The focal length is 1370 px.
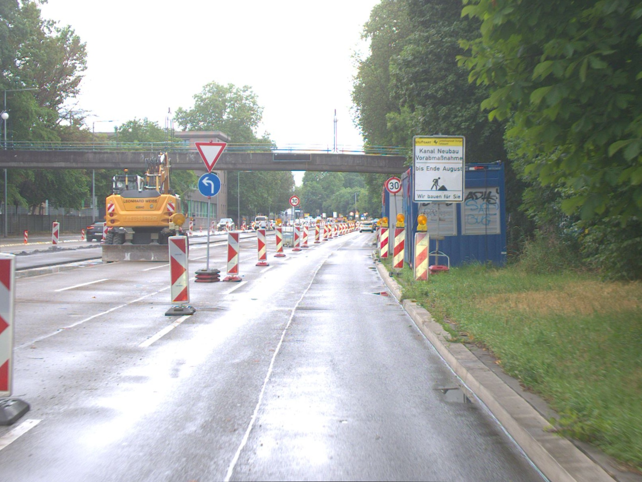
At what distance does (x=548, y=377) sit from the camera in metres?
11.4

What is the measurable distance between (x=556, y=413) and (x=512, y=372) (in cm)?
282

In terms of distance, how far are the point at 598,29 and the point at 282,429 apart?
4131 millimetres

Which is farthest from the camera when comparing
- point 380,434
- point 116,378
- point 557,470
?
point 116,378

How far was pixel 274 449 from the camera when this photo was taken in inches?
372

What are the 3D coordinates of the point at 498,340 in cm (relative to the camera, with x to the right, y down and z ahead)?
(196, 109, 1523)

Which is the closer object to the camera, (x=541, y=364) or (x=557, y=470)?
(x=557, y=470)

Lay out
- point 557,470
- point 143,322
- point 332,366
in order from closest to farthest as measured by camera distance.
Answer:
point 557,470 → point 332,366 → point 143,322

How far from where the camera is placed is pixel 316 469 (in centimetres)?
863

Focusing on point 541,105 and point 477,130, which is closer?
point 541,105

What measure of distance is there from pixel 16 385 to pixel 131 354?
521 centimetres

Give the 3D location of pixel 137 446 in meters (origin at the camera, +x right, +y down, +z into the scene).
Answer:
(-1.27, 1.41, 9.52)

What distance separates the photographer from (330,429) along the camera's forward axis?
10365mm

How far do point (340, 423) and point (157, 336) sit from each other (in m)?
8.03

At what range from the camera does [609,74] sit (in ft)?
34.3

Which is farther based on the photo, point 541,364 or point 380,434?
point 541,364

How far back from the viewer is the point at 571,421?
29.9ft

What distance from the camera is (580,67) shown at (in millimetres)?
10924

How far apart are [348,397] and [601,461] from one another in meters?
3.93

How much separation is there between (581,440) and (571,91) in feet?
10.9

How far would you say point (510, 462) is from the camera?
29.8 feet

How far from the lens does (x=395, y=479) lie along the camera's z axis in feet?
27.6

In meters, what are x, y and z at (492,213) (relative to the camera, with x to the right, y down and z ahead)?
(4.46, -0.71, 35.77)
